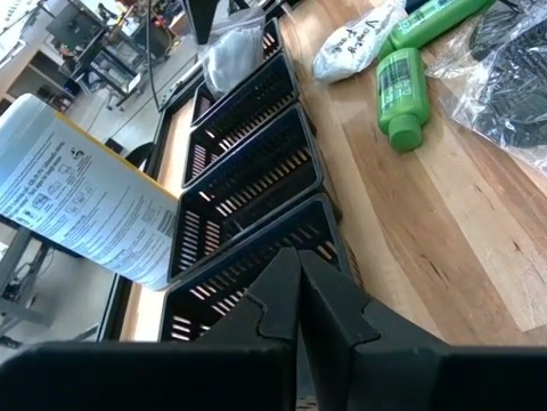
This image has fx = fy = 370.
Operator: what is distance of point column 321, row 151 to the camera
Robot: 13.9 in.
Operator: what is distance of point column 431, row 301 to the camera
Robot: 8.0 in.
Operator: what is distance of point column 169, row 338 to the camera
Robot: 10.5 in.
Operator: what is distance of point column 8, row 343 to the camera
Robot: 127.1 in.
